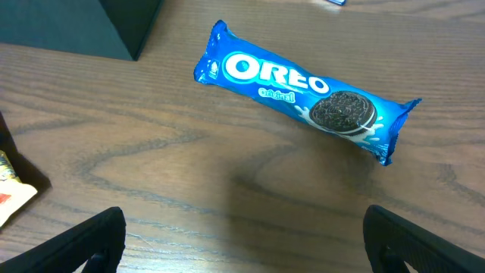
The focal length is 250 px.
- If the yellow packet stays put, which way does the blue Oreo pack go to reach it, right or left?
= left
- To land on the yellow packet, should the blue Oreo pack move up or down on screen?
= down
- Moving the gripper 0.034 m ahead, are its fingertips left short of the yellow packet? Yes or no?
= Yes
